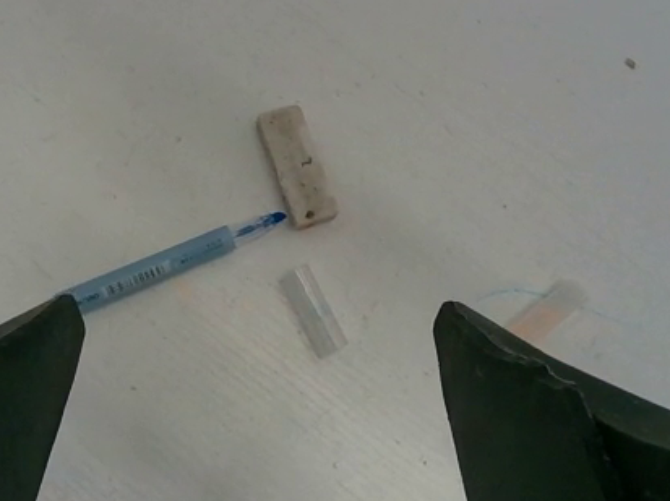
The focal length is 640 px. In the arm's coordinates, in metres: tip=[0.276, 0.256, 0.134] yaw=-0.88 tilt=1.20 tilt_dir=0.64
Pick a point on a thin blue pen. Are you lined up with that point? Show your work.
Thin blue pen: pixel (125, 281)
Going straight down, the gripper lands at: (231, 373)
Gap right in the picture ≈ -0.044 m
Gap up in the picture ≈ 0.035 m
Picture right, in the arm's axes = (cos(yaw), sin(yaw)) = (cos(-0.88), sin(-0.88)) = (0.637, -0.771)
Picture up, in the arm's axes = (-sin(yaw), cos(yaw)) = (0.771, 0.637)
Move = gap right * picture right + gap up * picture up = -0.044 * (0.637, -0.771) + 0.035 * (0.771, 0.637) = (-0.001, 0.056) m
Goal = tip + move = (0.276, 0.256) + (-0.001, 0.056) = (0.275, 0.312) m
Length of the move = sqrt((-0.001)^2 + 0.056^2) = 0.056 m
Lined up (within 0.02 m)? 0.056 >= 0.02, so no
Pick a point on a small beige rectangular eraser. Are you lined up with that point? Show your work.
Small beige rectangular eraser: pixel (284, 127)
Going straight down, the gripper lands at: (231, 373)
Gap right in the picture ≈ 0.020 m
Gap up in the picture ≈ 0.106 m
Picture right, in the arm's axes = (cos(yaw), sin(yaw)) = (cos(-0.88), sin(-0.88)) = (0.637, -0.771)
Picture up, in the arm's axes = (-sin(yaw), cos(yaw)) = (0.771, 0.637)
Move = gap right * picture right + gap up * picture up = 0.020 * (0.637, -0.771) + 0.106 * (0.771, 0.637) = (0.094, 0.052) m
Goal = tip + move = (0.276, 0.256) + (0.094, 0.052) = (0.370, 0.308) m
Length of the move = sqrt(0.094^2 + 0.052^2) = 0.107 m
Lined up (within 0.02 m)? 0.107 >= 0.02, so no
